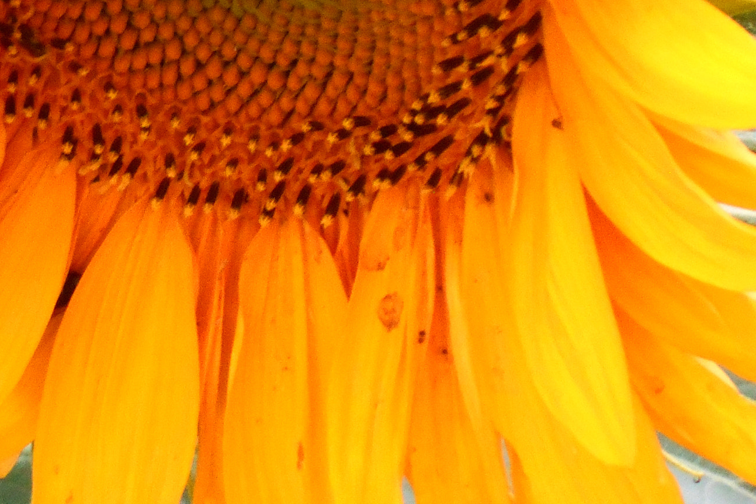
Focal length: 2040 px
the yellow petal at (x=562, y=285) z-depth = 38 cm
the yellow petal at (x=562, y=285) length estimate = 7 cm
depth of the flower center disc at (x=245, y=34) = 43 cm
